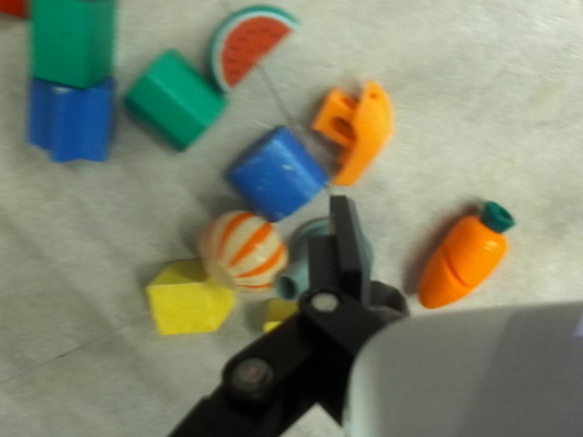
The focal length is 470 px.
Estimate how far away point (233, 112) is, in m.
0.275
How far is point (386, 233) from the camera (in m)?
0.311
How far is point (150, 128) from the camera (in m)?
0.255
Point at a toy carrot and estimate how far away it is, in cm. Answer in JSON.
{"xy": [462, 261], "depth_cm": 28.5}
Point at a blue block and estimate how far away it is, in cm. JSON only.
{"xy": [278, 173], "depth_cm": 25.9}
